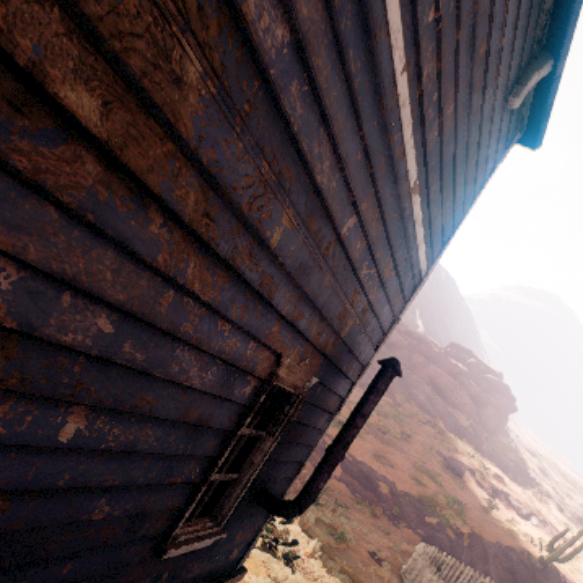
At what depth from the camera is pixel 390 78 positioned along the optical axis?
3.10 m

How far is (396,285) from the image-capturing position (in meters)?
5.31

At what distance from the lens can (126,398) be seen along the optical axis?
239 cm

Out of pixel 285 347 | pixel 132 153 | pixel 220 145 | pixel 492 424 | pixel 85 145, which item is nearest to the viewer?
pixel 85 145

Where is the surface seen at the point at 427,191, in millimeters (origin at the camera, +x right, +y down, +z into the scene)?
(1164, -812, 4617)

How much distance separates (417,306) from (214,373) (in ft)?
228

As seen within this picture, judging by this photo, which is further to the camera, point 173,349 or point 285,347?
point 285,347

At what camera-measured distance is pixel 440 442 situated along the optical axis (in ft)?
106

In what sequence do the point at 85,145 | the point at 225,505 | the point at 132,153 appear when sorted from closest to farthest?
the point at 85,145 < the point at 132,153 < the point at 225,505

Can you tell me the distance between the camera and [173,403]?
9.06ft

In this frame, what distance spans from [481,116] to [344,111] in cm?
250

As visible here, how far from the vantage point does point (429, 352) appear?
4706 cm

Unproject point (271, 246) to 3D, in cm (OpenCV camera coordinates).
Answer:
(-10, -21, 284)

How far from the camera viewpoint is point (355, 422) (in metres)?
4.73

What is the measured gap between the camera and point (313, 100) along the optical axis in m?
2.59

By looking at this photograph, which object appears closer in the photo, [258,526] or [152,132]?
[152,132]

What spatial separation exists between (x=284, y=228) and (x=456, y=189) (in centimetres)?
304

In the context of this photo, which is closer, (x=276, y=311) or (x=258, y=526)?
(x=276, y=311)

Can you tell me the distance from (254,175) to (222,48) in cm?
56

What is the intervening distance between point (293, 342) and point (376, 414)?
28.9 meters

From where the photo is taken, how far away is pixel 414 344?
47.1 meters

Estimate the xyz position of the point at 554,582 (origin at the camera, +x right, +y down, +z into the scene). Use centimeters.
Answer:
(1117, 1227, 1995)

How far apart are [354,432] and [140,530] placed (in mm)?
2232
